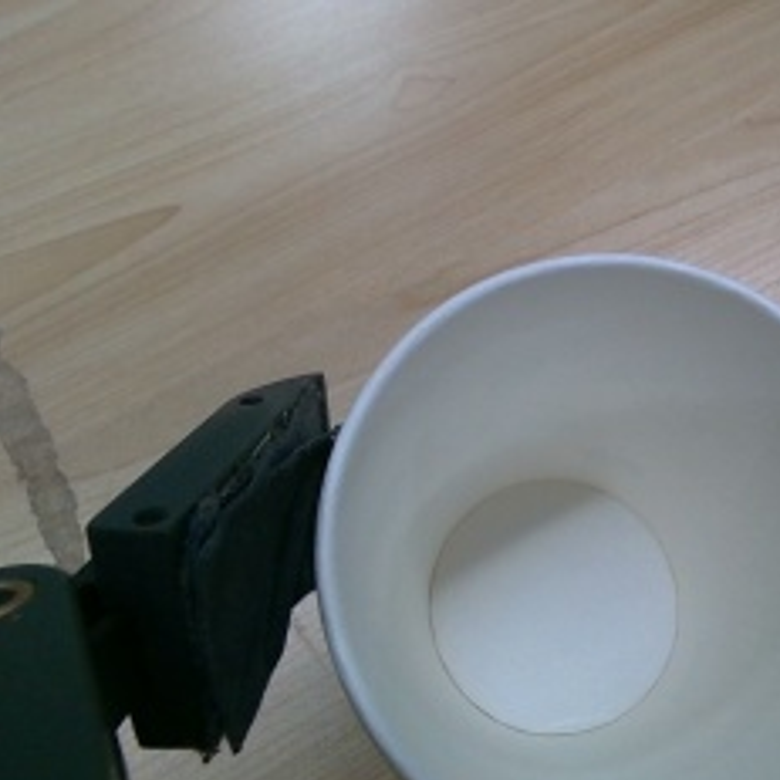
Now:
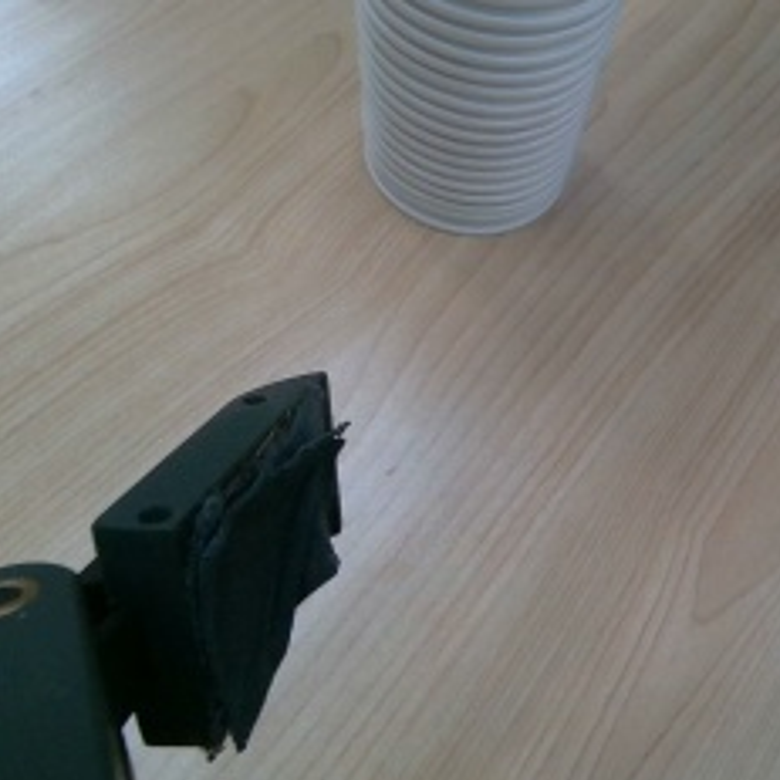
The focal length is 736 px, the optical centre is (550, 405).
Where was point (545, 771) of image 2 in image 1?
out of view
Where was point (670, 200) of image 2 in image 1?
out of view
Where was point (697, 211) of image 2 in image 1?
out of view
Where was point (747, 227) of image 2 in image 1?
out of view
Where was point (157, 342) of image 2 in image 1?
out of view
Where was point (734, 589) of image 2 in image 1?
out of view
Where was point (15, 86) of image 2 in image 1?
out of view
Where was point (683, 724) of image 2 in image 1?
out of view
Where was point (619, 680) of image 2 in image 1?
out of view
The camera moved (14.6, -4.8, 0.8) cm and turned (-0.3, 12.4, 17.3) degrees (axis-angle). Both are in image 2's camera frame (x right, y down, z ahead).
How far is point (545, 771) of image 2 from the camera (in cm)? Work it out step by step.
In image 1: out of view, so can't triangulate
Estimated depth ≈ 18.3 cm
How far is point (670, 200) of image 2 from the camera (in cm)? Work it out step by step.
In image 1: out of view, so can't triangulate
Estimated depth ≈ 26.9 cm
